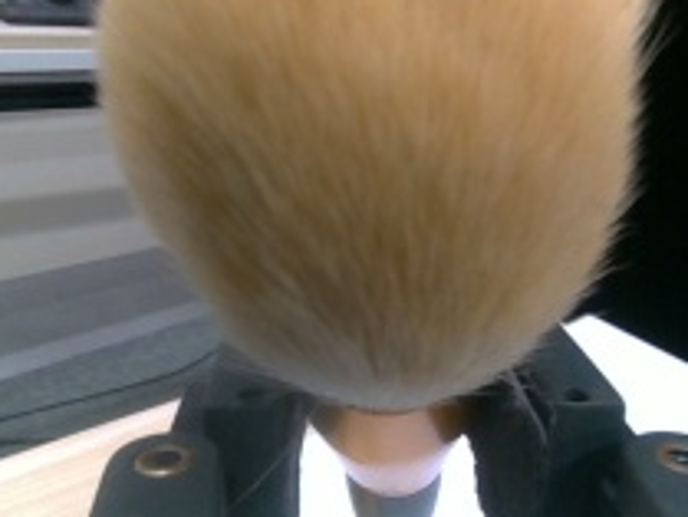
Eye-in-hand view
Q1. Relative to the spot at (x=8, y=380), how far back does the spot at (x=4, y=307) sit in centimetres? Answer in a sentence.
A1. My estimate is 24.9 centimetres.

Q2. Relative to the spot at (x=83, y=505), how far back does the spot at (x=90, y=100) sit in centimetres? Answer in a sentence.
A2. My estimate is 63.5 centimetres.

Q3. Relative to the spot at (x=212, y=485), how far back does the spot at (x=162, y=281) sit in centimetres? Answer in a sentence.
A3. My estimate is 201.2 centimetres.

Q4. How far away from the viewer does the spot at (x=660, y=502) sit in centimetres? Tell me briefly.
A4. Estimated at 6.4 centimetres.

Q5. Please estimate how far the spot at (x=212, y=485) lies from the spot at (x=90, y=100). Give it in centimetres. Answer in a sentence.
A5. The distance is about 105.8 centimetres.

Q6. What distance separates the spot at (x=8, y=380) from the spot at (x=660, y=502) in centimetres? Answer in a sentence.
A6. The distance is about 168.9 centimetres.

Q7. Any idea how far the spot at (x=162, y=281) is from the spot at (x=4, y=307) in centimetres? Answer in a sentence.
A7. That's roughly 44.6 centimetres.

